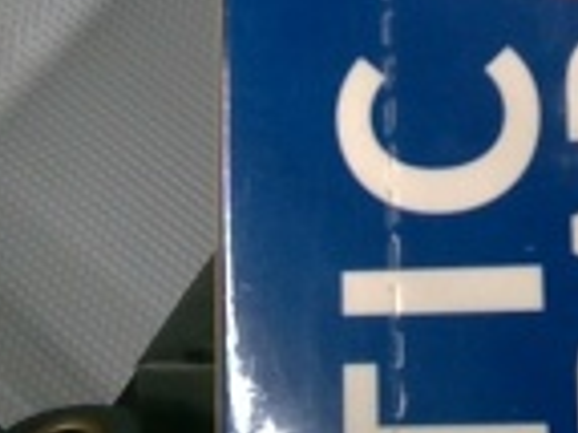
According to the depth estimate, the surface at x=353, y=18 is 7.4 cm from the camera.
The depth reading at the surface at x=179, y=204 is 28.5 cm.
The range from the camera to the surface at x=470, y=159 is 7.0 cm.
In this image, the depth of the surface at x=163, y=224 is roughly 28.5 cm.
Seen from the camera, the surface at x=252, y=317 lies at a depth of 7.3 cm.
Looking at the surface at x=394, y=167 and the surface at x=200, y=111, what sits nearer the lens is the surface at x=394, y=167.
